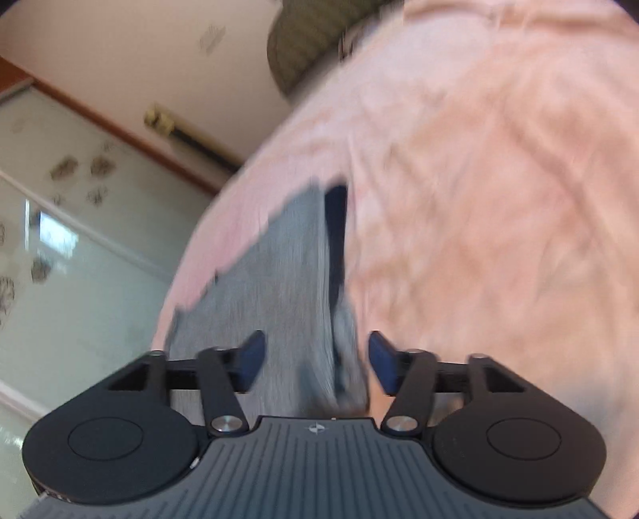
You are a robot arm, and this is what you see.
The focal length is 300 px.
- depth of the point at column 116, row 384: 6.7 cm
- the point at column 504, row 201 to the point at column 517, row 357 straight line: 8.7 cm
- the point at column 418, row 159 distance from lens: 22.4 cm
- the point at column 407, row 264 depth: 18.7 cm
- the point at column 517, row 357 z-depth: 10.7 cm
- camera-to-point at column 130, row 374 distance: 7.4 cm
